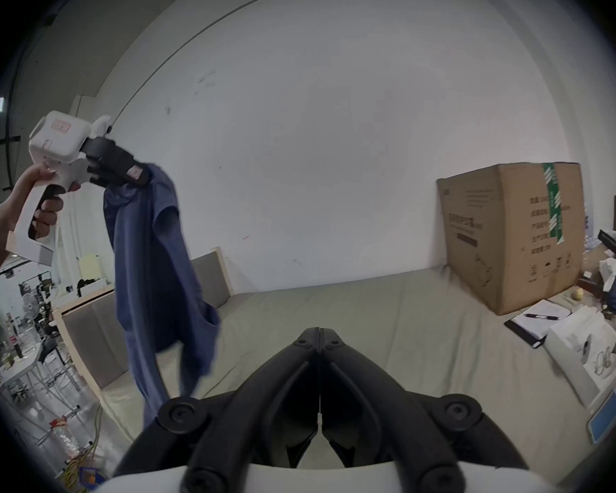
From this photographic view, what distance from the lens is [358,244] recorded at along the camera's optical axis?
1147 mm

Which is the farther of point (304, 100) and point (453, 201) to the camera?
point (304, 100)

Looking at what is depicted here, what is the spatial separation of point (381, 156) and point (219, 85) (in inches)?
54.74

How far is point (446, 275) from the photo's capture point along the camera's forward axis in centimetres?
85.8

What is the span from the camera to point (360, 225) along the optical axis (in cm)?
112.1

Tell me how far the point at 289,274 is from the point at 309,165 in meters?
0.705

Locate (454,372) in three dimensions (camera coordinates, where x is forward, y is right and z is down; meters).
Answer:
(0.339, 0.359, 0.316)

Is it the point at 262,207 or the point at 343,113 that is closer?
the point at 343,113

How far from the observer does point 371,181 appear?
1.048 m

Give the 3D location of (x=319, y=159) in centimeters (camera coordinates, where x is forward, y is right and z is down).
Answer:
(110.2, 6.5, -51.5)

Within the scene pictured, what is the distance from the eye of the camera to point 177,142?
136.6 cm

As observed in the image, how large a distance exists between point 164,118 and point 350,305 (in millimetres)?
2271

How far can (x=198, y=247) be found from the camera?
149.6 cm

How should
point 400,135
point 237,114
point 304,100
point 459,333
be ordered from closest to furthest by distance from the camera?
point 459,333 → point 400,135 → point 304,100 → point 237,114

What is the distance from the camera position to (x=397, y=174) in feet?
3.270

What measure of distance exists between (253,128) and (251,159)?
0.219 metres

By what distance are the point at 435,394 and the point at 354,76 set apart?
1.512 m

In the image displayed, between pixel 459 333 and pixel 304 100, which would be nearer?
pixel 459 333

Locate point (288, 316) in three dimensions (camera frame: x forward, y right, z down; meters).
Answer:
(0.911, -0.095, 0.335)

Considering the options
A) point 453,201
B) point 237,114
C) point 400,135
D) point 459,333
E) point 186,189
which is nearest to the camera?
point 459,333

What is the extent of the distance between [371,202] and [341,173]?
0.241 metres

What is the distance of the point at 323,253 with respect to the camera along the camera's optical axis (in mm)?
1218

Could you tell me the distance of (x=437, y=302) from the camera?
2.191 feet
